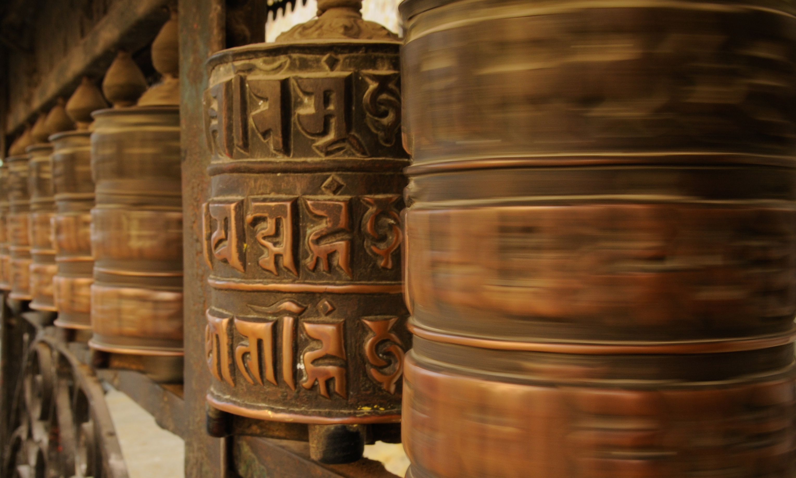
Input: I want to know how far the prayer wheel cylinder at <307, 233> is from the camera.
Output: ~0.906 m
Input: Determine whether the surface at <194, 303> or the surface at <481, 117> is closer to the camera.
Output: the surface at <481, 117>
Input: is the camera less than 0.4 m away from the surface at <444, 30>
(yes/no)
Output: no
Input: In this image, is the surface at <447, 29> over 0.3 m away from the camera? (yes/no)
Output: yes
Input: Let me check the distance from the surface at <444, 30> to the prayer wheel cylinder at <307, 233>.
Output: ~0.262 m
Input: Give the 3D distance separating the surface at <481, 117> and the surface at <447, 29>.
Output: ~0.055 m
